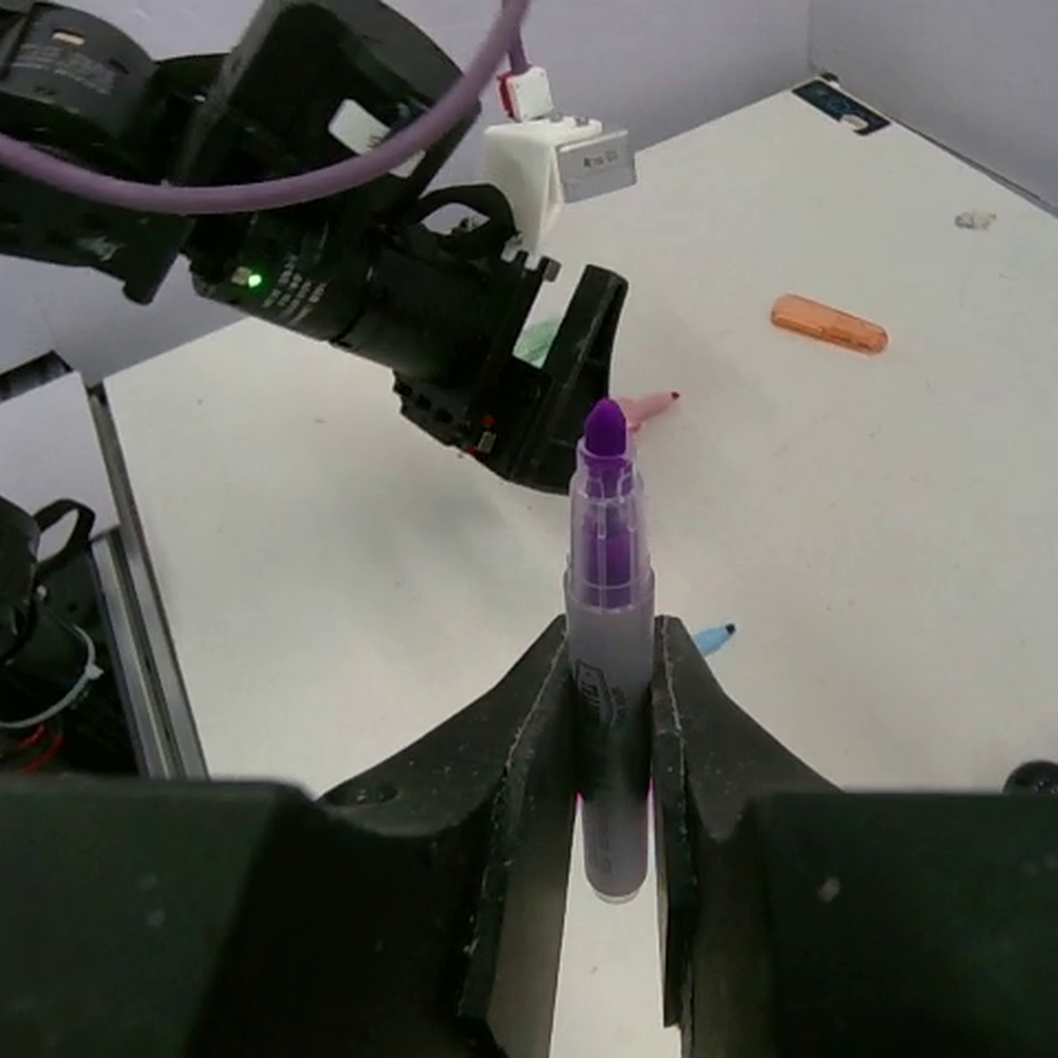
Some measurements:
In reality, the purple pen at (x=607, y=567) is 0.4 inches wide.
